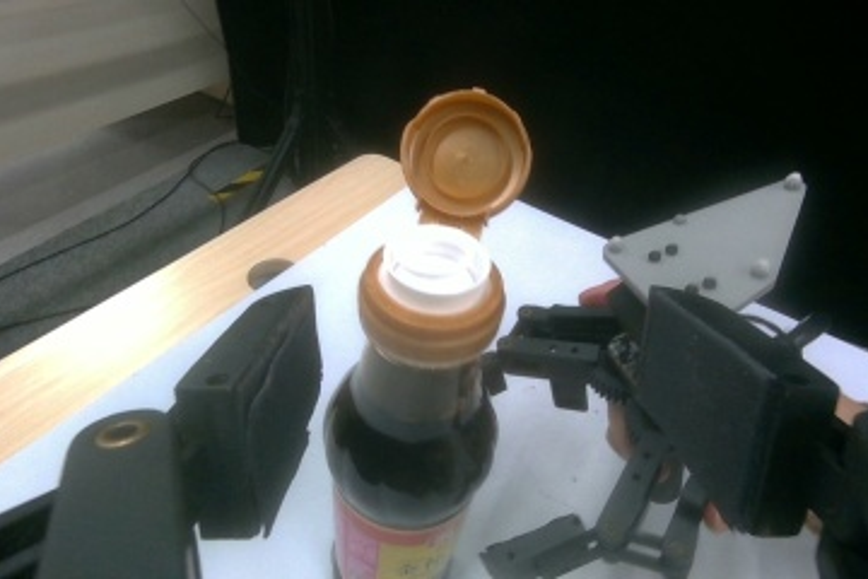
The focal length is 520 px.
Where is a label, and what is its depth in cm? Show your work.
Location: (382, 553)
Edge pixels: (336, 535), (456, 535)
Size in pixels = 456 - 336 = 120 px
True size ~ 5.1 cm
Distance from the camera = focal length * true size / size in pixels = 520 * 5.1 / 120 = 22.1 cm
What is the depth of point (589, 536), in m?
0.188
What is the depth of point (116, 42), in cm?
135.5
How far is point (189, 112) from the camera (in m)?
2.004
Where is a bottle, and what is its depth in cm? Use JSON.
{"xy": [408, 425], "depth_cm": 16.3}
